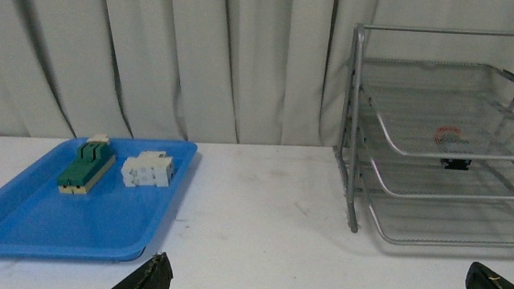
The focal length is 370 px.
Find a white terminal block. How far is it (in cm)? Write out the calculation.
Pixel: (150, 167)
Edges: (122, 168), (173, 168)
Size in the image = 173 - 122 = 51 px
True size ~ 8.6 cm
Depth = focal length * true size / size in the image = 370 * 8.6 / 51 = 62.4 cm
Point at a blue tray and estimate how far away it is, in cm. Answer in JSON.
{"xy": [26, 226], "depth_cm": 53.4}
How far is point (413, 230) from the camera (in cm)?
53.9
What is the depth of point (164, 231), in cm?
52.7
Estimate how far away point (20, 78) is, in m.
0.701
